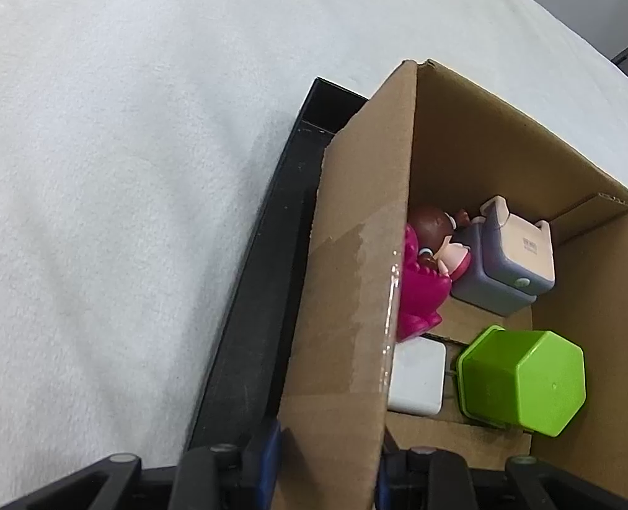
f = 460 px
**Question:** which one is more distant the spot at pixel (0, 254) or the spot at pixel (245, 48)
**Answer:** The spot at pixel (245, 48)

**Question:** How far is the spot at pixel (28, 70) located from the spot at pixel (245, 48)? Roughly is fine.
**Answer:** 13 cm

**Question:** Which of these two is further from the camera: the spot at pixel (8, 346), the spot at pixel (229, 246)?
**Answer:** The spot at pixel (229, 246)

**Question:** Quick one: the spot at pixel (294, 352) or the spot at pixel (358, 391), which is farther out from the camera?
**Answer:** The spot at pixel (294, 352)

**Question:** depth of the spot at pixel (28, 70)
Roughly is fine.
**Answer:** 21 cm

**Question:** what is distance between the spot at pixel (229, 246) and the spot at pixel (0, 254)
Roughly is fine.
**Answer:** 11 cm

